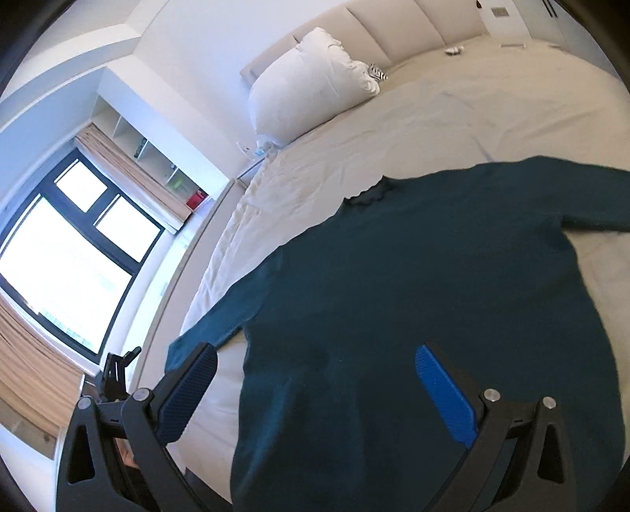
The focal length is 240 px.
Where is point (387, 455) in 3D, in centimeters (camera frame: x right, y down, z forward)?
(6.5, 16.4, 16.6)

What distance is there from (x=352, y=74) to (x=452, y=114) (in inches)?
25.48

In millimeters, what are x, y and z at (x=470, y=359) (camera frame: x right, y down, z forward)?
(141, 79, 177)

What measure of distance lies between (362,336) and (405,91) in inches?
38.43

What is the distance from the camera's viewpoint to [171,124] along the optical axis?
1428 millimetres

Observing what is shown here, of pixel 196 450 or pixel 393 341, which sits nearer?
pixel 393 341

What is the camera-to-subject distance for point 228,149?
189.9cm

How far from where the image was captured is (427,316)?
0.231 metres

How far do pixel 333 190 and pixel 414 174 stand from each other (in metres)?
0.208

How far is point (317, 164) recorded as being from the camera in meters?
0.714

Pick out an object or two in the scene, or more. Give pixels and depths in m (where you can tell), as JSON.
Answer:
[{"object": "bed", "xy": [452, 114], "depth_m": 0.444}, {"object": "white pillow", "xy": [310, 84], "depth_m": 0.877}, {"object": "dark-framed window", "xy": [71, 256]}, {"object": "dark green long-sleeved sweater", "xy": [433, 299], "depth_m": 0.237}]

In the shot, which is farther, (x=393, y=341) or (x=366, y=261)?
(x=366, y=261)

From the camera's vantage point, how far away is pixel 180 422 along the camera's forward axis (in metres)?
0.068

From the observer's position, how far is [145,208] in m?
1.905

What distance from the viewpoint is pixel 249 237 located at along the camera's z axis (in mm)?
681

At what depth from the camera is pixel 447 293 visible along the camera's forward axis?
23.0cm

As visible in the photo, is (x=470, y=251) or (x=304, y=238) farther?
(x=304, y=238)

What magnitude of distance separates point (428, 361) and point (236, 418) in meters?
0.333
